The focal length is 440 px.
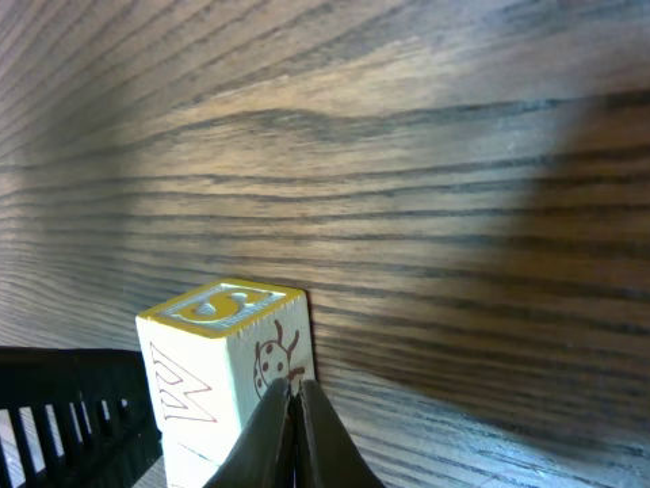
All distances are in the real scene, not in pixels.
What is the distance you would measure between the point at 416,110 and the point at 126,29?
8.9cm

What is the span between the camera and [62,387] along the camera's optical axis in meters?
0.10

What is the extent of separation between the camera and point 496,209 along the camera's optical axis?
79 mm

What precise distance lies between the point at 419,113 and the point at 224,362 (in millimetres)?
61

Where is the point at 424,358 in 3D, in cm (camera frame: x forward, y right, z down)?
(9.4, 2.1, 2.4)

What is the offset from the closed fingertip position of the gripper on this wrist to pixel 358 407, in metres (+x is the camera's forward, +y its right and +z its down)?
(0.013, 0.015, 0.005)

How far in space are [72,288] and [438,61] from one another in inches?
6.51

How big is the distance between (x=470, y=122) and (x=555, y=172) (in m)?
0.02

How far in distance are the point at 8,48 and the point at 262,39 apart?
0.12m

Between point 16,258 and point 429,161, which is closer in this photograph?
point 429,161

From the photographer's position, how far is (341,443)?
2.57 inches

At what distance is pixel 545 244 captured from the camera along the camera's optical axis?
0.251 feet

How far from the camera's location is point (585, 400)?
0.261 ft

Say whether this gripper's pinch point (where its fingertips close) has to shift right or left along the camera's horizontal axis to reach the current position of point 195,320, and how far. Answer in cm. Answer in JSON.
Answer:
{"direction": "left", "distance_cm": 2.1}

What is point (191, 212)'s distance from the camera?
0.12m

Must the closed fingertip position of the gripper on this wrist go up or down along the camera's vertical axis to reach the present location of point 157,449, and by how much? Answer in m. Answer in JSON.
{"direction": "down", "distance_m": 0.020}

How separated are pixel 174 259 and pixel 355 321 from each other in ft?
0.21

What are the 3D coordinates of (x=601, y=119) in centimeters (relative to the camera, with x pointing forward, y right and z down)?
(6.8, 4.1, -1.9)

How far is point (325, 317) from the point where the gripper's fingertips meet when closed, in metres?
0.02

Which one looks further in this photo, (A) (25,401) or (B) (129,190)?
(B) (129,190)

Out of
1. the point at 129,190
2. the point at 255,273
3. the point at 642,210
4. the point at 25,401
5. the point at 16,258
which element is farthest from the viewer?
the point at 16,258

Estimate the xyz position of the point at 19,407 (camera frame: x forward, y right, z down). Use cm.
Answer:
(8.8, -6.5, 3.5)

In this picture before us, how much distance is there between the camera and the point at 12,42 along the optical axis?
0.15m

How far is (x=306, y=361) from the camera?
10.8 centimetres

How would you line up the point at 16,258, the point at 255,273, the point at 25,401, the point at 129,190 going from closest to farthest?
the point at 25,401 → the point at 255,273 → the point at 129,190 → the point at 16,258

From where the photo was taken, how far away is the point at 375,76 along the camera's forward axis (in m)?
0.09
